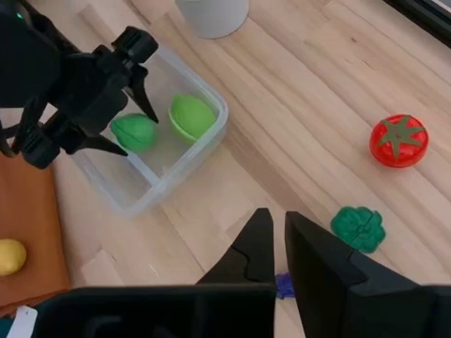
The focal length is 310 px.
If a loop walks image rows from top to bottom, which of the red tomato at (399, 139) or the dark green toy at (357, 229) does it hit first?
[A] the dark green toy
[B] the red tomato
B
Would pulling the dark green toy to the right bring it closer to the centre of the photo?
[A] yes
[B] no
B
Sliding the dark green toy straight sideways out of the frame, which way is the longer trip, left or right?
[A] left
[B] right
A
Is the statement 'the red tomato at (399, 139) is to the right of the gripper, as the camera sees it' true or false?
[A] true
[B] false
A
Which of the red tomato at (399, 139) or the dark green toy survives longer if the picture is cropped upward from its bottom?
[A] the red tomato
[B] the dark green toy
A
